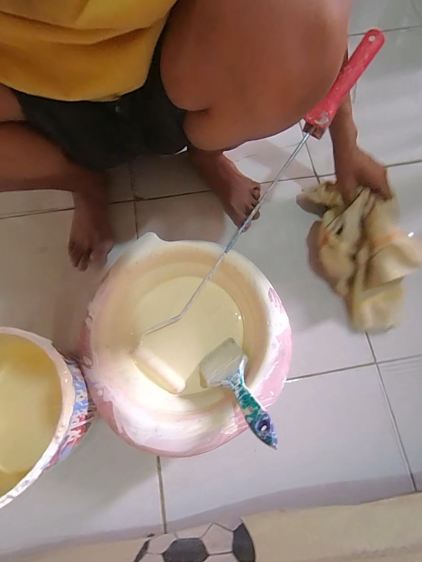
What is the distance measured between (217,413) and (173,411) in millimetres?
72

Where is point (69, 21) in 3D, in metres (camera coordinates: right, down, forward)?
(-0.090, -0.165, 0.170)

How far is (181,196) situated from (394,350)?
3.483ft

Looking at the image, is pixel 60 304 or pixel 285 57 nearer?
pixel 285 57

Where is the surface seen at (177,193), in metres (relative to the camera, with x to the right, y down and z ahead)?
(-0.070, -0.187, 0.558)

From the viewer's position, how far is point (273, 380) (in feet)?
1.173

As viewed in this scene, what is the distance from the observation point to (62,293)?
692 millimetres

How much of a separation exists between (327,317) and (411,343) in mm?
792

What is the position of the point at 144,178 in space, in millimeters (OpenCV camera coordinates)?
(-139, -218, 559)

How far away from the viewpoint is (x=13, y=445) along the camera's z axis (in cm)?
41.2

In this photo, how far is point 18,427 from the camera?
423 millimetres

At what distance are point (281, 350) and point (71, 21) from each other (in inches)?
14.96

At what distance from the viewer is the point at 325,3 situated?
149 millimetres

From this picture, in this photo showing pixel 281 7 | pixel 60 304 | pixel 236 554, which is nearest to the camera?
pixel 281 7

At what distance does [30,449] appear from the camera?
42.3 centimetres

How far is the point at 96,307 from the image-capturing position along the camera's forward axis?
0.397 m

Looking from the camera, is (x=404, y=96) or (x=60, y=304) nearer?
(x=60, y=304)

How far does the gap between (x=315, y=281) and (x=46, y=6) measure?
496 mm

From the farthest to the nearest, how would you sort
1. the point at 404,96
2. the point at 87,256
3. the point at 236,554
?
the point at 404,96 → the point at 87,256 → the point at 236,554

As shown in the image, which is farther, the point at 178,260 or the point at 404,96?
the point at 404,96

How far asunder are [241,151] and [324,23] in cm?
44.4

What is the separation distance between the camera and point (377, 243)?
1.356 ft

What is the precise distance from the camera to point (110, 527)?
0.419m
